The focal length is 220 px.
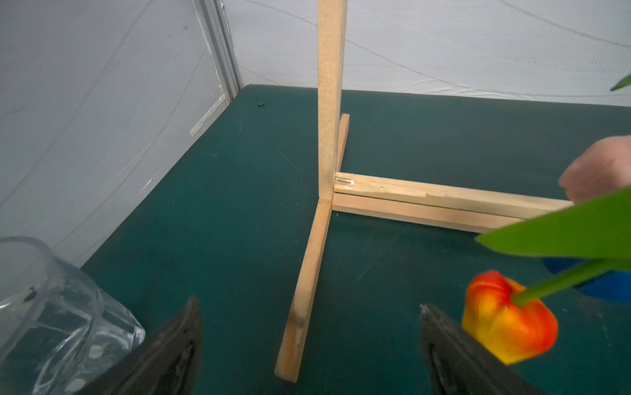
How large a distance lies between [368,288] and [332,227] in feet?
0.198

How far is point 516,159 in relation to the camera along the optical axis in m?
0.256

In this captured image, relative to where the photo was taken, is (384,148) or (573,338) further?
(384,148)

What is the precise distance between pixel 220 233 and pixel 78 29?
24.3cm

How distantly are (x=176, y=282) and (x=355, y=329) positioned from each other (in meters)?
0.149

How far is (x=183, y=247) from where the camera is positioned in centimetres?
20.7

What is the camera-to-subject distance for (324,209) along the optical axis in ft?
0.644

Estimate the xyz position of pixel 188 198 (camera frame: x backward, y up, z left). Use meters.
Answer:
(-0.247, -0.008, 0.138)

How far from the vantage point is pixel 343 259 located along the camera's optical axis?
19.0 cm

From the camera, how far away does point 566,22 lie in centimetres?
28.9

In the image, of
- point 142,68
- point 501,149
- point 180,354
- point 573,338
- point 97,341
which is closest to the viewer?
point 180,354

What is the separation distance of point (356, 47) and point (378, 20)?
4.5 centimetres

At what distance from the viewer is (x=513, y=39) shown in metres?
0.312

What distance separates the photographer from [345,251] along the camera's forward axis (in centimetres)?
19.5

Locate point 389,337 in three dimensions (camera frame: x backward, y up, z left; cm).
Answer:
(-15.2, -9.4, -5.4)

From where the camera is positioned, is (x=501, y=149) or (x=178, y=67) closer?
(x=501, y=149)

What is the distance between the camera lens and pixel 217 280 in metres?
0.185
